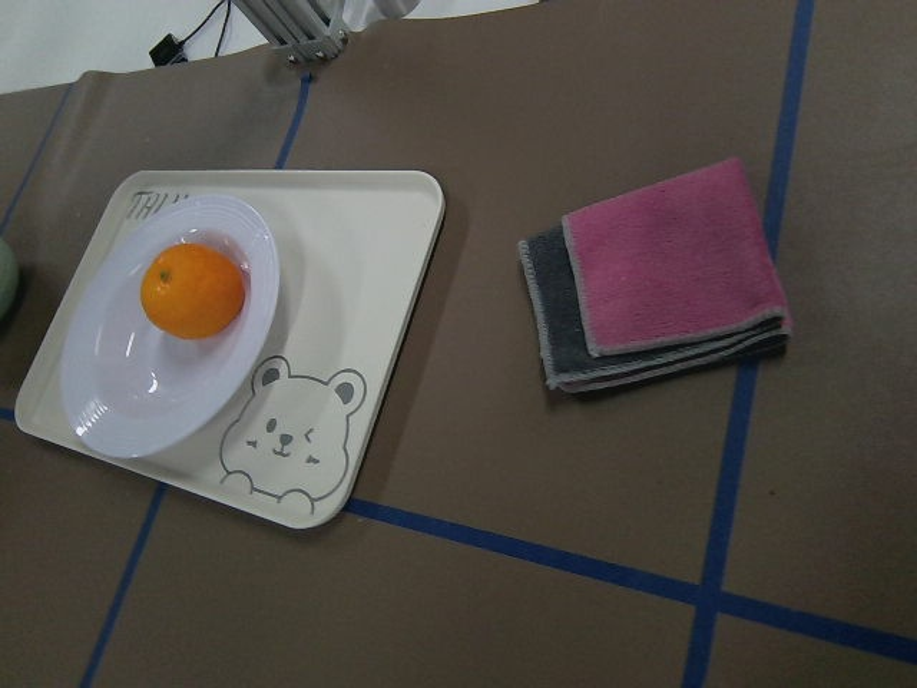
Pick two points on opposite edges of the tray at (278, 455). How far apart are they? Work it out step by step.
True span ≈ 26.4 cm
Edge pixels: (170, 483), (280, 171)
Apparent span = √((280 - 170)² + (483 - 171)²) = 331 px
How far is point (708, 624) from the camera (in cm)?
31.9
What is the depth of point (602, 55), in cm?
46.8
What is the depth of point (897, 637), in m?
0.287
